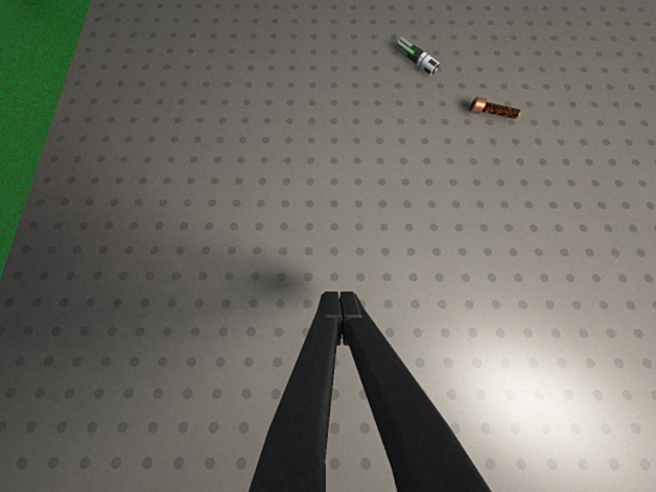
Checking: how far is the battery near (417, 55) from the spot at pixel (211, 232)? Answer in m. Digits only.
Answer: 0.239
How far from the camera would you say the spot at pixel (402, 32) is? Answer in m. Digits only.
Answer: 0.245
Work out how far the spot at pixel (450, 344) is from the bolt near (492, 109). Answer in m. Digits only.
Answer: 0.198
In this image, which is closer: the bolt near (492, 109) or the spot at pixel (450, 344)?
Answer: spot at pixel (450, 344)
